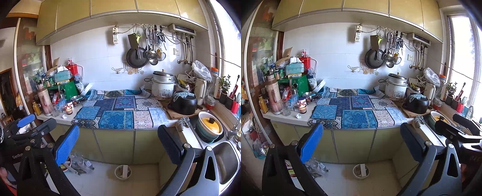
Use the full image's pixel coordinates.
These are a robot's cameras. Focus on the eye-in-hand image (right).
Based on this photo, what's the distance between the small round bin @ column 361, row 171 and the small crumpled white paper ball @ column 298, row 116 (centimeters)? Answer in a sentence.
The actual distance between the small round bin @ column 361, row 171 and the small crumpled white paper ball @ column 298, row 116 is close to 80.1 cm.
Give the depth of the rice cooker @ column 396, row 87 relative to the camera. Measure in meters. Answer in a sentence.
The depth of the rice cooker @ column 396, row 87 is 0.899 m.
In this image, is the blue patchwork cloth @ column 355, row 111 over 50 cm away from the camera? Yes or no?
yes
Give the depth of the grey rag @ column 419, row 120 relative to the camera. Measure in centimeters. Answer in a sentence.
Along the camera's viewing axis, the grey rag @ column 419, row 120 is 63.6 cm out.
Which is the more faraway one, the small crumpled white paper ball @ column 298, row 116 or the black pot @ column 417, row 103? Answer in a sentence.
Out of the small crumpled white paper ball @ column 298, row 116 and the black pot @ column 417, row 103, the one further from the camera is the black pot.
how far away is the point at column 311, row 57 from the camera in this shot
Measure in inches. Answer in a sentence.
Along the camera's viewing axis, the point at column 311, row 57 is 34.4 in out.
